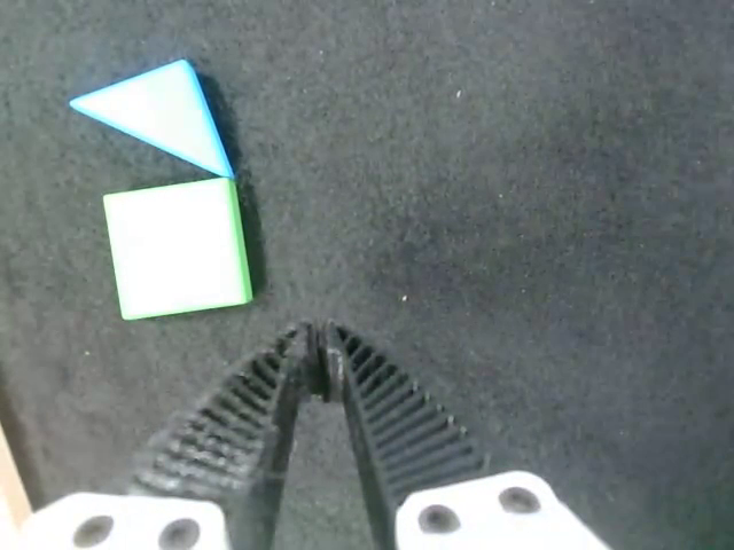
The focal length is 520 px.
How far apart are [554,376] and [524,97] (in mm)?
79

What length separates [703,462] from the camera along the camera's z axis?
14.8cm

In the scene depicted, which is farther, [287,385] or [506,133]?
[506,133]

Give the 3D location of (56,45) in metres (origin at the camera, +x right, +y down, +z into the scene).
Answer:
(-0.088, -0.064, 0.151)

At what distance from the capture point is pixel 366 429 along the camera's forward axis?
0.313 ft

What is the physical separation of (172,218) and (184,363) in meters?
0.043

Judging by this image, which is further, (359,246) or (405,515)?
(359,246)

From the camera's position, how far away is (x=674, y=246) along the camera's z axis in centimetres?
14.5

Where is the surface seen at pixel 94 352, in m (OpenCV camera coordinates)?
(-0.079, 0.025, 0.155)

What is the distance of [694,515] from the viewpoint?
149mm

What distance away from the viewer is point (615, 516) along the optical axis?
5.90 inches

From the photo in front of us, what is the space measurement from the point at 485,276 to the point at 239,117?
0.084 meters

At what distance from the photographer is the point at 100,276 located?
154mm

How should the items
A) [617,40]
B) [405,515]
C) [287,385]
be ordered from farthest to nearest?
[617,40], [287,385], [405,515]

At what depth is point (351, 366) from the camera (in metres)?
0.115

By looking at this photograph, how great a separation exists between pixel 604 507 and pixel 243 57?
6.48 inches

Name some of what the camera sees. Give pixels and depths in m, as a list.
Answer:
- green square (176, 246): 0.143 m
- blue triangle (156, 105): 0.141 m

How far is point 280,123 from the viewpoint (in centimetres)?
14.9
